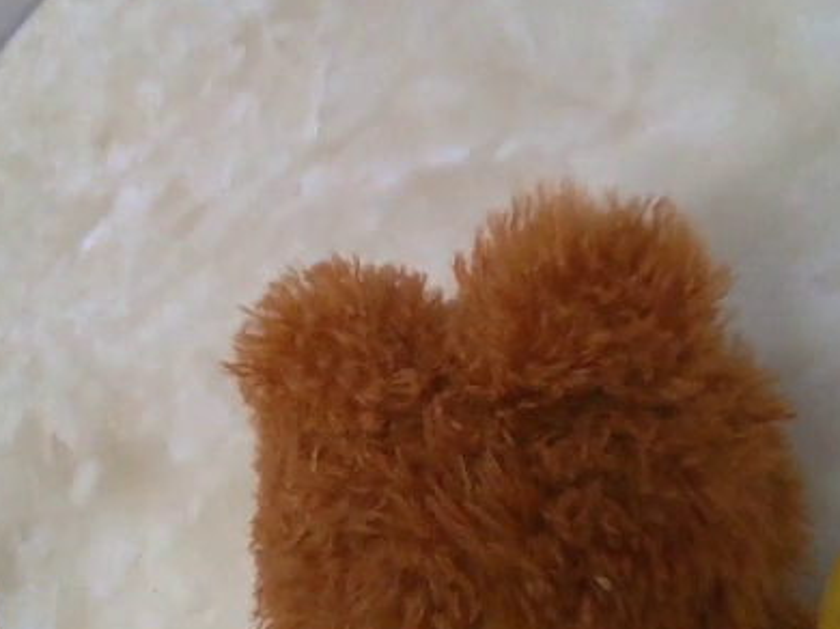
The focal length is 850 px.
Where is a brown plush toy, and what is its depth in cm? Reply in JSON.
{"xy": [533, 522], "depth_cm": 13.2}
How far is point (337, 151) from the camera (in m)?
0.282
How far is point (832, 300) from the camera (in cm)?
19.8
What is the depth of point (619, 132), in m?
0.234
